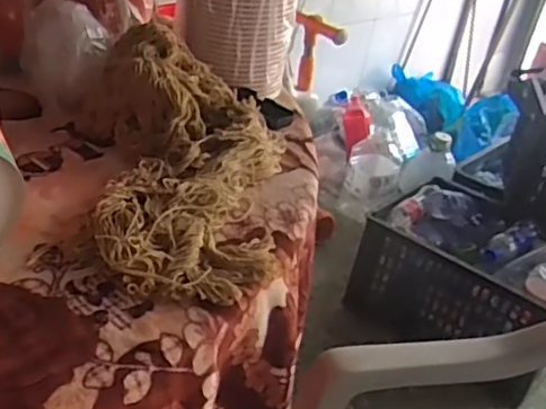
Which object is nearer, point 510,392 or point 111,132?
point 111,132

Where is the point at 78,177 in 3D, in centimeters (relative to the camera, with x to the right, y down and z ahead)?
(-22.9, -3.3, 74.8)

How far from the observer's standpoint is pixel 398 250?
1690 millimetres

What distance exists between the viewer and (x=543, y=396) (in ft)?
5.392

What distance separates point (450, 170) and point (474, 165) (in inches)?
6.51

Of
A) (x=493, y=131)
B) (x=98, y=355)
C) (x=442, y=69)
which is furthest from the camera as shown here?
(x=442, y=69)

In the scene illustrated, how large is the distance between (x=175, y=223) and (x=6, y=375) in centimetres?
23.1

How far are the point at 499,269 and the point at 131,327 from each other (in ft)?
4.151

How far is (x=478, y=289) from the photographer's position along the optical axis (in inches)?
62.02

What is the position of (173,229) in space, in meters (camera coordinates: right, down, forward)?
(-0.099, 0.024, 0.643)

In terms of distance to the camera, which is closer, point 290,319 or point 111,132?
point 290,319

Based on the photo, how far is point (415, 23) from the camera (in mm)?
2741

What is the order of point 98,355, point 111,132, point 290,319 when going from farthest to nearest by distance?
point 111,132 → point 290,319 → point 98,355

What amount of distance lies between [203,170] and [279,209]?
9.6cm

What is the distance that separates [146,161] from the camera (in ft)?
2.424

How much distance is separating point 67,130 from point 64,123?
0.020m

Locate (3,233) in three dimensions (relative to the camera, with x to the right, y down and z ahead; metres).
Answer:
(-0.264, 0.028, 0.611)

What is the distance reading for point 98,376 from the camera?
0.500 m

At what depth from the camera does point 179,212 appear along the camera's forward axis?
2.166ft

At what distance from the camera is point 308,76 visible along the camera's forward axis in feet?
5.925

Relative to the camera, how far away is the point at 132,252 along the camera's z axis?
59.7cm

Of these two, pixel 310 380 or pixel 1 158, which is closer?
pixel 1 158

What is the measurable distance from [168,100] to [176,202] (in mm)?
165
